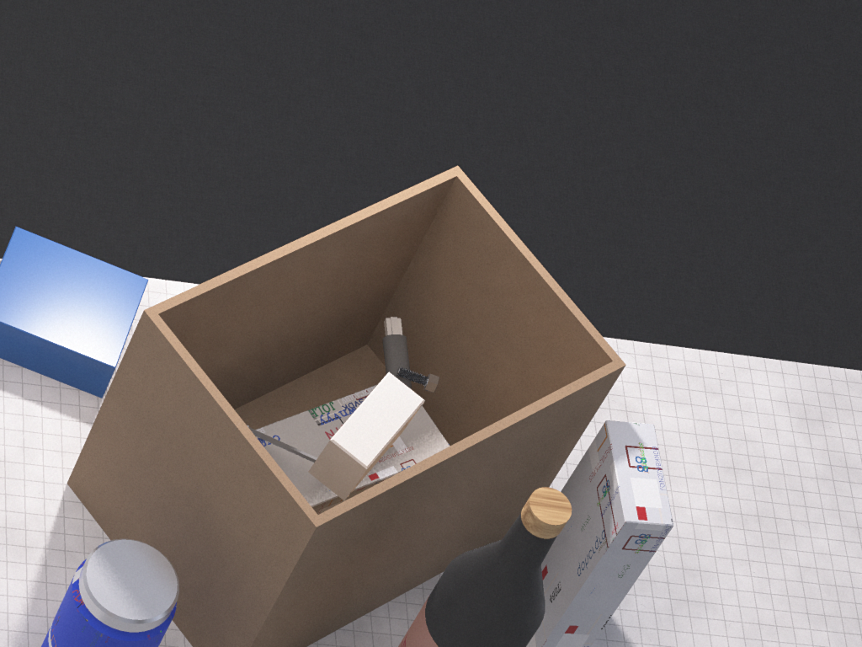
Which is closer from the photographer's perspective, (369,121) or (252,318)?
(252,318)

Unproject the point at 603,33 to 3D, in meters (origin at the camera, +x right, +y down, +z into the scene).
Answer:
(0.195, -0.328, 4.079)

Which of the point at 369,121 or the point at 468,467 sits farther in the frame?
the point at 369,121

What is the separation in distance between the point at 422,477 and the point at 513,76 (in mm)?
1540

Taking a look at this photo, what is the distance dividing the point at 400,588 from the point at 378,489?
0.230m

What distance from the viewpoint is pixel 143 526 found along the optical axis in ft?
8.544

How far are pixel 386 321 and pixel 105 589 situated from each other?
37.5cm

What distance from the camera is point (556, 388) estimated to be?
2671mm

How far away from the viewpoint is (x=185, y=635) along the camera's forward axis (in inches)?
103.00

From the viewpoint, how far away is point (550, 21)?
4062 millimetres

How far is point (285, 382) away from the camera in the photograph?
277.7 cm

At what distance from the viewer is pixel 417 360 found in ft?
9.148

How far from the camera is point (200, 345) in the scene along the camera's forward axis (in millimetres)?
2600

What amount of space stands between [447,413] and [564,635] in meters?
0.205

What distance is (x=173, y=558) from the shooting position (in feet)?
8.495

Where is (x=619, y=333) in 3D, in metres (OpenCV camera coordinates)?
(0.199, 0.010, 3.820)
